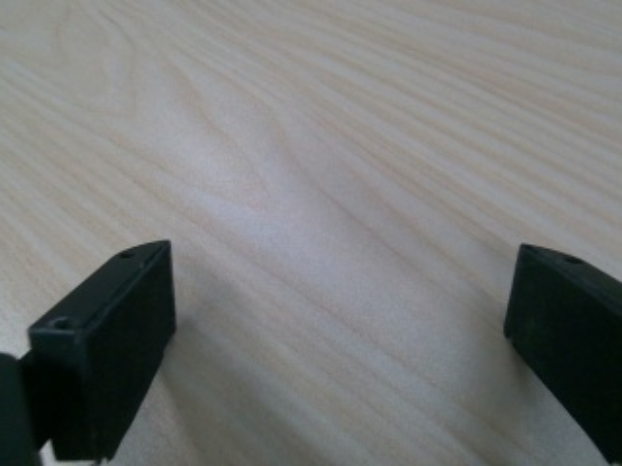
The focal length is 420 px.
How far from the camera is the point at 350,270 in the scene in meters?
0.113

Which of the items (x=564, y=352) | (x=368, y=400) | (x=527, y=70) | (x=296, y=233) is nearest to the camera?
(x=564, y=352)

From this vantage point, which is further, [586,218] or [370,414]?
[586,218]

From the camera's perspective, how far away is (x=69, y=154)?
12.9cm

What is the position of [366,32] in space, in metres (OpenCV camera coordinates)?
(0.021, -0.076, 0.159)

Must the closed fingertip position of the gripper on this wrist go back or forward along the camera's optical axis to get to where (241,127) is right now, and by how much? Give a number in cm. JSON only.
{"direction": "forward", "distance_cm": 2.3}

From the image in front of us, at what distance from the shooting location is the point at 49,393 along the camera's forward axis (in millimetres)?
58

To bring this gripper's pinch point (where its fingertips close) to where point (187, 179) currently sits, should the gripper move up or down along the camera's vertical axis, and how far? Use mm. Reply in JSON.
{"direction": "up", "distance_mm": 22}

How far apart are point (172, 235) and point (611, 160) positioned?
13.4cm

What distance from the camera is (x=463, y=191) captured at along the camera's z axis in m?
0.126

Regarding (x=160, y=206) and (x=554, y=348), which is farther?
(x=160, y=206)

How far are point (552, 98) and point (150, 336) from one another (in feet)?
0.478

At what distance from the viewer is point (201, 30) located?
15.8 centimetres

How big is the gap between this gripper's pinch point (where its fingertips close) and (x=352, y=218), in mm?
15

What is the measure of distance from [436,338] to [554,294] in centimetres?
3.4

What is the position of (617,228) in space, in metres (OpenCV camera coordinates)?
(0.086, -0.001, 0.121)

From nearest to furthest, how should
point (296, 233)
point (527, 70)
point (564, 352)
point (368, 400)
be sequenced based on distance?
point (564, 352) < point (368, 400) < point (296, 233) < point (527, 70)

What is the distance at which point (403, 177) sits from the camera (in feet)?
0.419

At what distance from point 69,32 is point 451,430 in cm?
18.3

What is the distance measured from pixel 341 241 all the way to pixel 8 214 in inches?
3.76

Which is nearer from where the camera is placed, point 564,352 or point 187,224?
point 564,352

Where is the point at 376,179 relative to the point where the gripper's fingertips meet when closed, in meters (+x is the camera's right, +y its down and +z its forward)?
(0.014, -0.022, 0.014)

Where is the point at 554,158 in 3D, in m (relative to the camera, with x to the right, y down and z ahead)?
(0.075, -0.023, 0.132)

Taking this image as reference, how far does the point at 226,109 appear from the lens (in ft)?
0.457

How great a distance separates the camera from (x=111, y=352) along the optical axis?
6.3 centimetres

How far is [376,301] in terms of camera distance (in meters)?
0.109

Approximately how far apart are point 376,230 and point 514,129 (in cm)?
6.1
